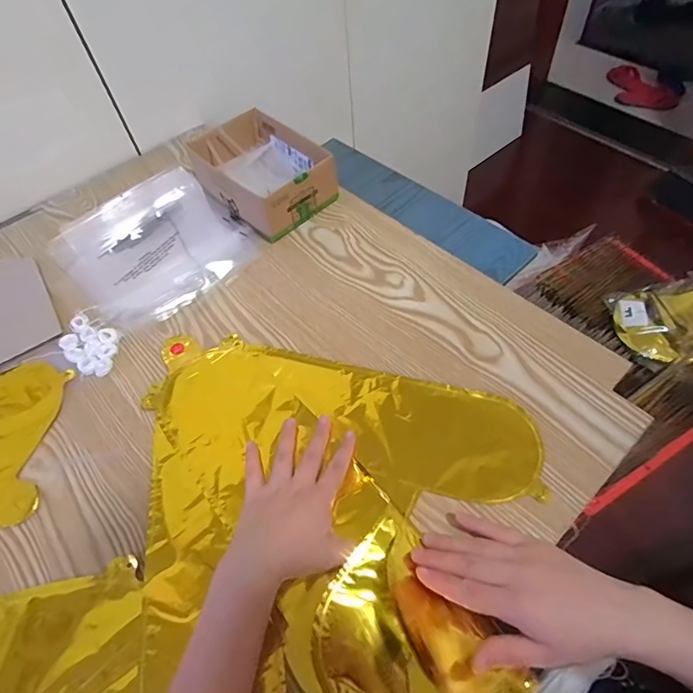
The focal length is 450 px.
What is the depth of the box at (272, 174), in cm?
62.2
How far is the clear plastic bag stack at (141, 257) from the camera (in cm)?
61.4
